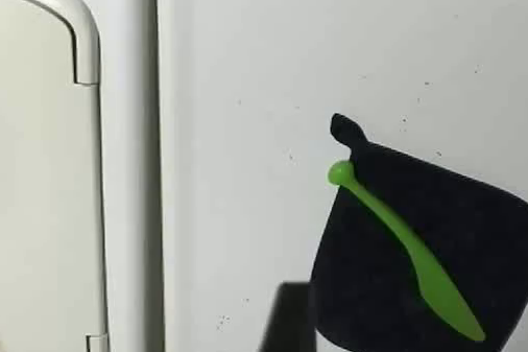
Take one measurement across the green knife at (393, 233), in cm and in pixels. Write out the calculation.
Physical size ≈ 17.8 cm
Edge pixels: (337, 162), (478, 341)
Size in the image = sqrt((478 - 337)^2 + (341 - 162)^2) = 228 px
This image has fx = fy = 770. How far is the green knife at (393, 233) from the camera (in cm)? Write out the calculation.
Distance = focal length * physical size / size in the image = 770 * 17.8 / 228 = 60.1 cm
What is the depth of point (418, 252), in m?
0.561
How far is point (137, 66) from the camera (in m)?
0.528
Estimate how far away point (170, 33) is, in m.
0.520
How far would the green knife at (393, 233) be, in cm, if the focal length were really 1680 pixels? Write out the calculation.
Distance = focal length * physical size / size in the image = 1680 * 17.8 / 228 = 131.2 cm
